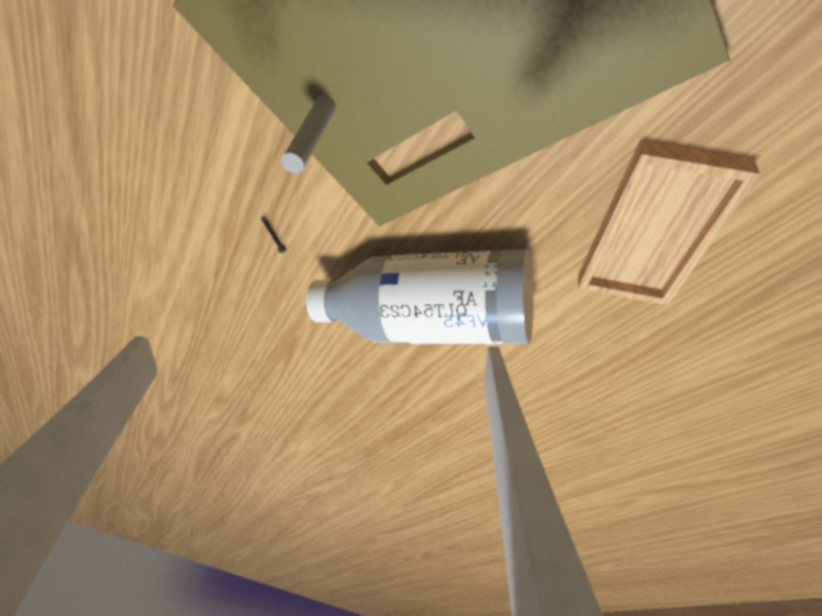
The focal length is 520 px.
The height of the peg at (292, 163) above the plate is 5.1 cm.
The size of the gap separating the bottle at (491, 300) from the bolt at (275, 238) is 3.1 cm.
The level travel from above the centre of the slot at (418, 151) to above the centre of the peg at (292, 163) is 5.3 cm.
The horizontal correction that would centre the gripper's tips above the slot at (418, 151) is 2.3 cm.
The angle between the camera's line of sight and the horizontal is 38 degrees.
